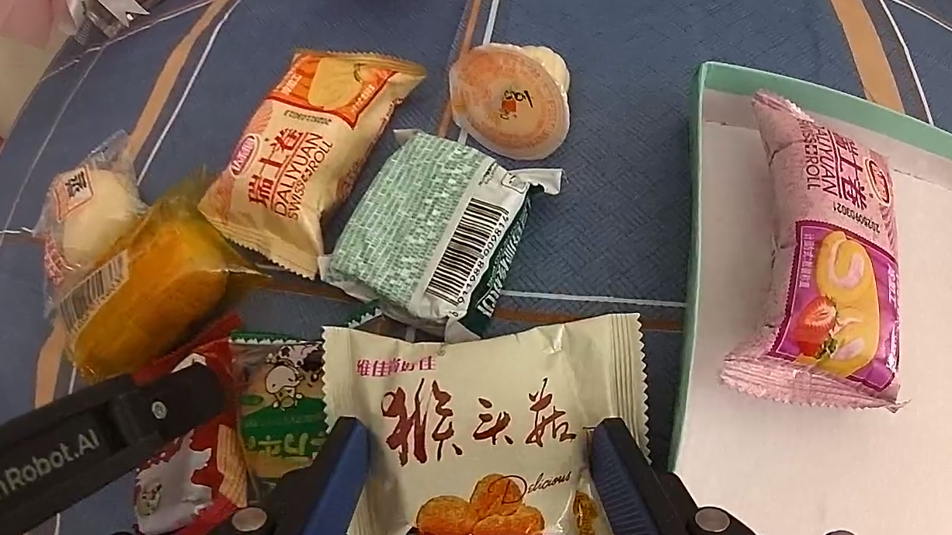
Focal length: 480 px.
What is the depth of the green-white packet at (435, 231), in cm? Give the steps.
Physical size ≈ 5.8 cm
Opposite edges: (386, 309), (485, 154)
Size in the image = √((485 - 386)² + (309 - 154)²) = 184 px
Distance from the camera = focal length · physical size / size in the image = 480 · 5.8 / 184 = 15.1 cm
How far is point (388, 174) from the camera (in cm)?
15.5
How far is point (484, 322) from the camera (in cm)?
15.3
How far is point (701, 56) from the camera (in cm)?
17.4
